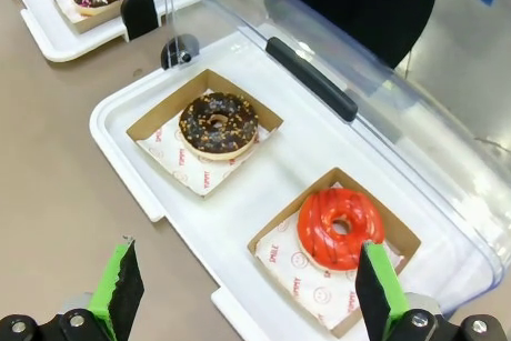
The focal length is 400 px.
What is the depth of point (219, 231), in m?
0.43
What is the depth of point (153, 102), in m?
0.51
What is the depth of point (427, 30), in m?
2.03
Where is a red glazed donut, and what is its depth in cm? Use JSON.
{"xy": [347, 208], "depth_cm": 40.8}
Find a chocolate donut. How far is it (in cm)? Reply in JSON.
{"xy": [219, 122], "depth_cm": 47.8}
